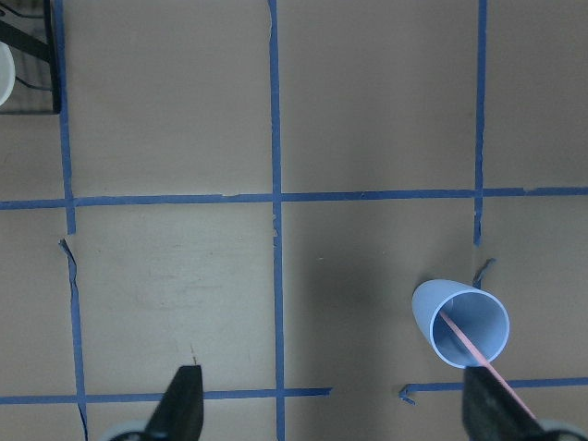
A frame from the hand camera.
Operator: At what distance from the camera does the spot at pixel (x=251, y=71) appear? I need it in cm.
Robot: 49.4 centimeters.
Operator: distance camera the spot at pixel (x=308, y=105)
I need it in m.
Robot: 0.499 meters.
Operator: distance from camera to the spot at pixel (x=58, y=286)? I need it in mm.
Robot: 511 millimeters.
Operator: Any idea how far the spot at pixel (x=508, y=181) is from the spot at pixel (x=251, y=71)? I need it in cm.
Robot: 33.2 centimeters.
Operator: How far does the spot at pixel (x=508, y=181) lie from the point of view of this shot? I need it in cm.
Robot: 51.1 centimeters.
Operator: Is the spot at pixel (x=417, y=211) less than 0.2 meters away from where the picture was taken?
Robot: No.
